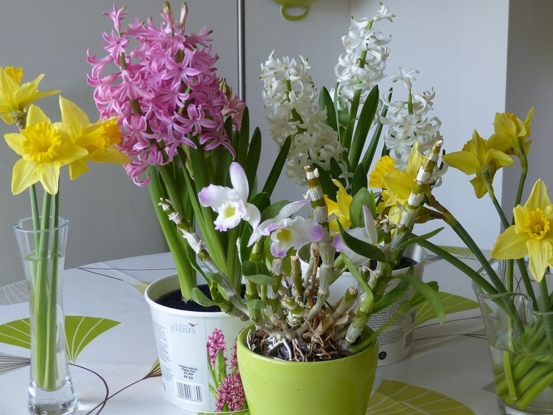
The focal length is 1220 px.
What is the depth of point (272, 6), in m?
2.75
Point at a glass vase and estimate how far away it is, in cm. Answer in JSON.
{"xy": [535, 352], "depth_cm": 114.5}
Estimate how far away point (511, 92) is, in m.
2.56
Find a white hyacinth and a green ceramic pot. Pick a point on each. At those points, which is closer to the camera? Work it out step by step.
White hyacinth: at (298, 116), depth ~ 131.3 cm
Green ceramic pot: at (306, 382), depth ~ 107.3 cm
Comparison: 107.3 < 131.3
Closer to the camera: green ceramic pot
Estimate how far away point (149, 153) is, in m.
1.15
